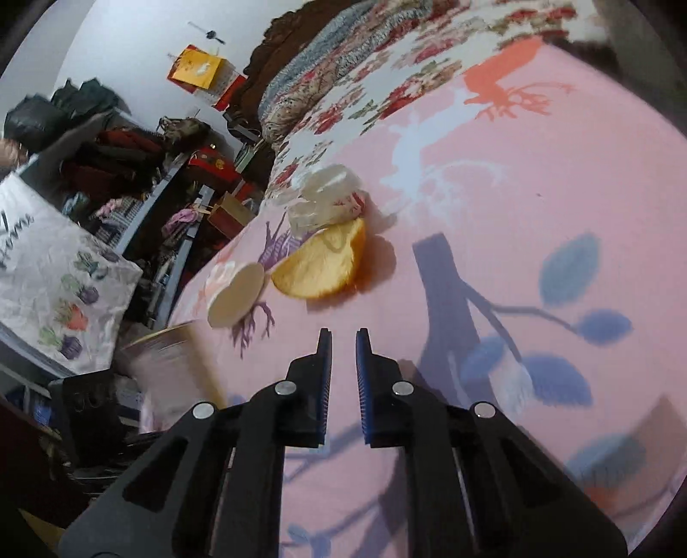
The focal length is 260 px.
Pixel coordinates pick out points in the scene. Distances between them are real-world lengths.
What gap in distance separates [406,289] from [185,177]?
2.25m

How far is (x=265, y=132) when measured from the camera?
47.03 inches

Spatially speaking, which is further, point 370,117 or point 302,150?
point 302,150

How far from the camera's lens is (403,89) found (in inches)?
19.39

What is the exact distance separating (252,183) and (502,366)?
2.14m

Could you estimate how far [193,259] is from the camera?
1.49 m

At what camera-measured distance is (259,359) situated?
0.790 feet

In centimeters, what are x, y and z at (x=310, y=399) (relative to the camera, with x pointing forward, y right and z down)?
(8.0, -1.1, 4.0)

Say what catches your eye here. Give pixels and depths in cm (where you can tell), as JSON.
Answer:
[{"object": "yellow box", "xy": [171, 365]}, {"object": "orange peel", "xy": [321, 266], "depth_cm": 16.2}, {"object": "tissue", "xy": [321, 198], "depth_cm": 17.3}, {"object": "white bag", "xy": [51, 279]}]

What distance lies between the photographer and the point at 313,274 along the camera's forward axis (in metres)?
0.16

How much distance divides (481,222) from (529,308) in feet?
0.21

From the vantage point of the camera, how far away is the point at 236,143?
2.03 metres

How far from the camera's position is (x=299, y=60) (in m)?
1.37

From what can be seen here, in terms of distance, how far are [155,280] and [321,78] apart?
1392 mm

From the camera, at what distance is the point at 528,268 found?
0.11 metres

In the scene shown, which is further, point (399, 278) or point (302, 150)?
point (302, 150)

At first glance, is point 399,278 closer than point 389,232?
Yes

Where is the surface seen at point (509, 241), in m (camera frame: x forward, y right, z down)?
(0.124, 0.092, -0.019)
